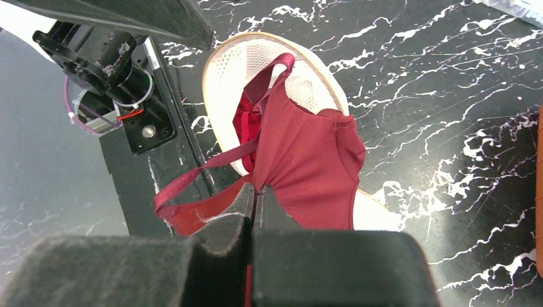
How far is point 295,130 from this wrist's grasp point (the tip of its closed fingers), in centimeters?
4.6

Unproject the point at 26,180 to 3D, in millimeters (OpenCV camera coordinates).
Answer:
(-367, 36, 410)

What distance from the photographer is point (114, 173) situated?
395 mm

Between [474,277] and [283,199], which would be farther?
[474,277]

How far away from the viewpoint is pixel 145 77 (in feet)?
1.297

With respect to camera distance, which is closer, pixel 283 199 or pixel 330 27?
pixel 283 199

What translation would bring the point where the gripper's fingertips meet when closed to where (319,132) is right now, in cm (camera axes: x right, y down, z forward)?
(4.1, -3.4, 4.1)

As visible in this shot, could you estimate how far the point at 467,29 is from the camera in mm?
396

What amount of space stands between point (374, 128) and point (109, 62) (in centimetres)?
33.3

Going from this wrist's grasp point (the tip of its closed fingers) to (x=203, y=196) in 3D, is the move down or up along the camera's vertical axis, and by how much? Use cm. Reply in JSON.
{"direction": "down", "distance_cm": 3.7}

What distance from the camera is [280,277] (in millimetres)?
30

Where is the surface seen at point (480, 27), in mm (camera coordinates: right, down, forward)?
(300, -185, 394)

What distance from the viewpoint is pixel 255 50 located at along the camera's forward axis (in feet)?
0.893

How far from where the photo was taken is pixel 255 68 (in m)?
0.283

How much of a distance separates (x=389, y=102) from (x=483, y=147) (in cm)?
12.7

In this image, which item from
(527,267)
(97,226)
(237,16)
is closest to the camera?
(527,267)

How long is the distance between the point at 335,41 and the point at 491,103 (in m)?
0.226

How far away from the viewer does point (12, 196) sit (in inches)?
16.00

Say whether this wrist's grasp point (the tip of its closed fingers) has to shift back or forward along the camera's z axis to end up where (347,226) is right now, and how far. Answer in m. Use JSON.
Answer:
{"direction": "forward", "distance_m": 0.044}

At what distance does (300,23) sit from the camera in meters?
0.432

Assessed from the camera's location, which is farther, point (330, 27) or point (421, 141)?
point (330, 27)

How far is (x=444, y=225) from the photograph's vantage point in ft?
1.068

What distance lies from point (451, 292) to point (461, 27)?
359mm

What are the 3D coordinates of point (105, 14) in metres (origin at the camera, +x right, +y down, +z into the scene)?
(-0.074, -0.063, 0.122)

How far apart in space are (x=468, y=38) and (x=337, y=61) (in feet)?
0.616

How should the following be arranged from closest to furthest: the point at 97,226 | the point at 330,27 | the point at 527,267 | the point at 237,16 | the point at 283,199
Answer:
the point at 283,199, the point at 527,267, the point at 97,226, the point at 330,27, the point at 237,16

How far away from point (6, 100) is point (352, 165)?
0.571 meters
